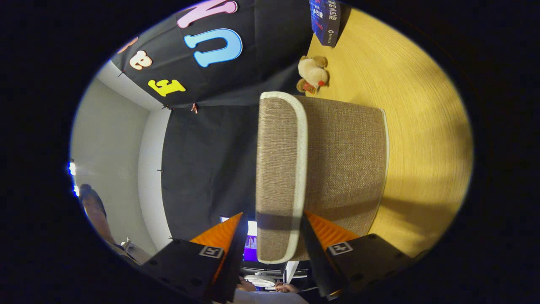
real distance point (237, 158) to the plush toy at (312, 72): 0.886 m
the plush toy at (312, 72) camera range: 0.334 m
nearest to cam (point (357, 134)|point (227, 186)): point (357, 134)
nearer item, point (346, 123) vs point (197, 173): point (346, 123)
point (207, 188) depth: 1.086 m
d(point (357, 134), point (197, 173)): 1.277 m
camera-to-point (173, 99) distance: 1.030 m
